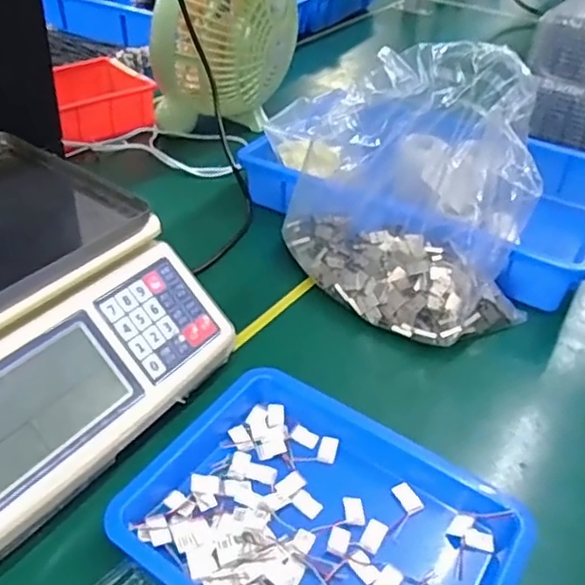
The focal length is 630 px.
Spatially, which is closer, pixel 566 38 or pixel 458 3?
pixel 566 38

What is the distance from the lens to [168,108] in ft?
2.669

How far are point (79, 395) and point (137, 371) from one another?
0.044 meters

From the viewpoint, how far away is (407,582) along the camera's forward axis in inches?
15.09

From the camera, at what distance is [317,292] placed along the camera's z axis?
595 millimetres

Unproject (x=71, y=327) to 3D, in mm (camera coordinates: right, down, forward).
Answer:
(-152, 24, 426)

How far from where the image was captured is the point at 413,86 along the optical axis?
458 millimetres

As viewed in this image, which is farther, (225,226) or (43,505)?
(225,226)

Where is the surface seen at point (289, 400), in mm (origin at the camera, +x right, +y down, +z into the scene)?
(-2, 80, 474)

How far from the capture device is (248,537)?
1.280 ft

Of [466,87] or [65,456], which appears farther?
[466,87]

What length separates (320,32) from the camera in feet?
4.066

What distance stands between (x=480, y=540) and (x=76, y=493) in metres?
0.256

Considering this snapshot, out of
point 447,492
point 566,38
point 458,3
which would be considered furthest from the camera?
point 458,3

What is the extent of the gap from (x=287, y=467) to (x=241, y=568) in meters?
0.079

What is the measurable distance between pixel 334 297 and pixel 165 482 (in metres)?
0.235

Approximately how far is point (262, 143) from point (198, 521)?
1.386 feet

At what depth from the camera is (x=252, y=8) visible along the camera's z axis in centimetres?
73.1

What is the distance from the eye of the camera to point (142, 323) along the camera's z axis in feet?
1.496

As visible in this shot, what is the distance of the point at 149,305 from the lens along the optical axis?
46.5 cm

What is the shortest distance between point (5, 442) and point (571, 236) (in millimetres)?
620

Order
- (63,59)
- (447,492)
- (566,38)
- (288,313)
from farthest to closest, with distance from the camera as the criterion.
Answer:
1. (63,59)
2. (566,38)
3. (288,313)
4. (447,492)

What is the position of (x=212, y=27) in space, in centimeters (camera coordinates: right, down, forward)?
(-9.4, -31.0, 72.6)
